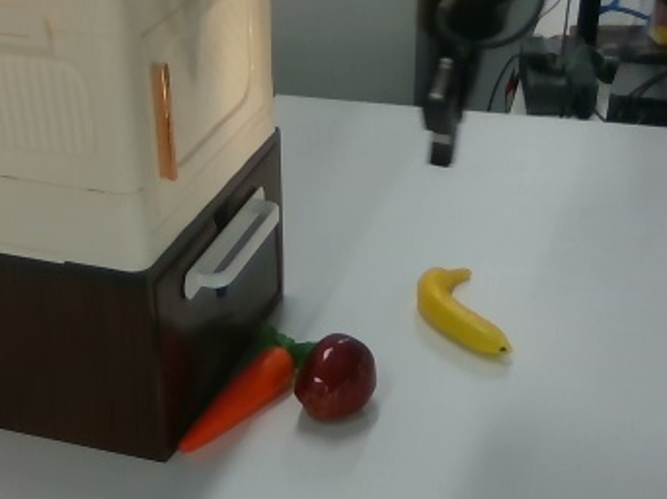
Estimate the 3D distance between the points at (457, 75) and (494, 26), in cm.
4.9
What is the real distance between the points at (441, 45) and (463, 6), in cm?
3.7
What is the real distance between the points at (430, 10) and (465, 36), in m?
0.036
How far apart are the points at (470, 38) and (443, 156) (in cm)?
12.4
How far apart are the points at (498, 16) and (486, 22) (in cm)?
1.3
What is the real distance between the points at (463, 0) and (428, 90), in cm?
7.6
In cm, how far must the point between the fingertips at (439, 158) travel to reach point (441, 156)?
1.7
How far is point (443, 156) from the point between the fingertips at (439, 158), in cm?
1.8
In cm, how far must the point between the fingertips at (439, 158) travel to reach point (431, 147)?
2.3
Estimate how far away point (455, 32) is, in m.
0.977
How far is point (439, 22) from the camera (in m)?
0.978
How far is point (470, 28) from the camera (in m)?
0.974
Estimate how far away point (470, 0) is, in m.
0.958
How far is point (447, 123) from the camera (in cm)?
102.7
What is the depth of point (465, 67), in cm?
101.1
